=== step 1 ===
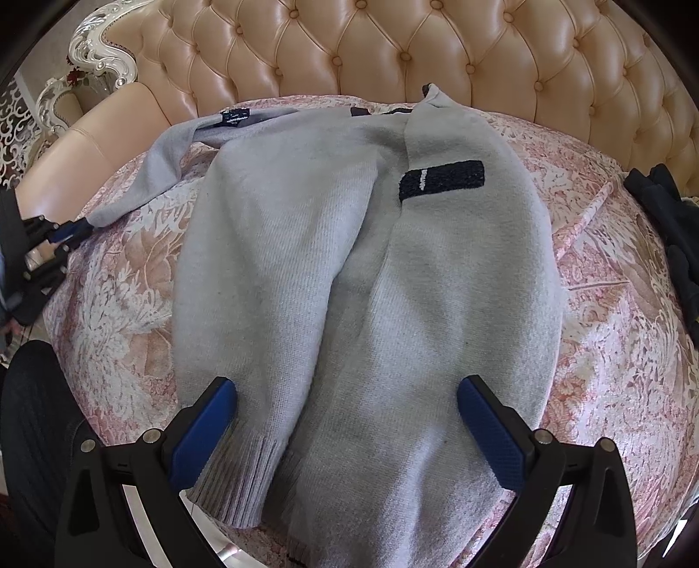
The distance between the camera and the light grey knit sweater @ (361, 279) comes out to fifteen centimetres.
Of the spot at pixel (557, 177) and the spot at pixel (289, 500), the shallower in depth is the spot at pixel (289, 500).
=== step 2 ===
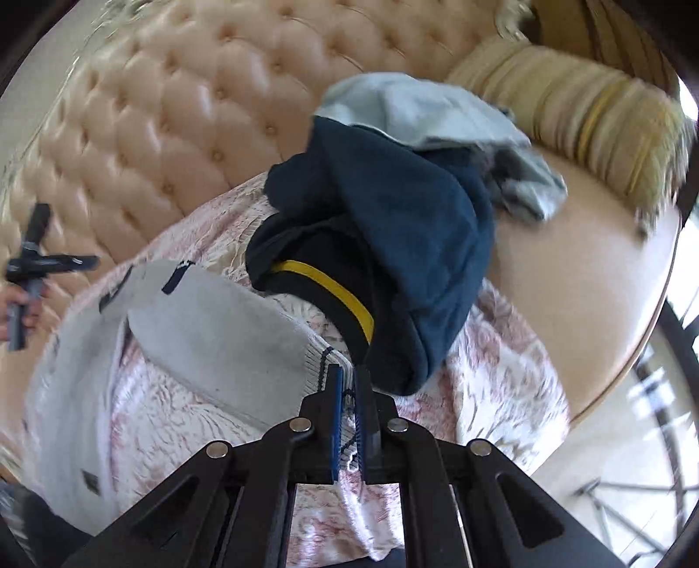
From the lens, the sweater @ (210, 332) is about nineteen centimetres away.
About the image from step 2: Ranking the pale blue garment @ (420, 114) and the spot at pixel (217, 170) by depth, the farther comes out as the spot at pixel (217, 170).
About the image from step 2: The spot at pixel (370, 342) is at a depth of fifteen centimetres.
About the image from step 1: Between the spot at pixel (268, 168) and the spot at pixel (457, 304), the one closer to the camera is the spot at pixel (457, 304).
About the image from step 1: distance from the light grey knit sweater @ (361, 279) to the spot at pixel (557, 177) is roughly twenty-five centimetres
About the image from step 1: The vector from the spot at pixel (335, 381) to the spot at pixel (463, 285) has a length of eight centimetres.
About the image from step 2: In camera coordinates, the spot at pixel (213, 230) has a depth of thirty-two centimetres.
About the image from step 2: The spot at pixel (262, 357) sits seventeen centimetres from the camera.
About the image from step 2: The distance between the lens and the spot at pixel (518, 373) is fifteen centimetres.
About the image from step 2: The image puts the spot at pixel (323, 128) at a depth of nineteen centimetres.
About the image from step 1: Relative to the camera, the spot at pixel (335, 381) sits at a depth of twelve centimetres.
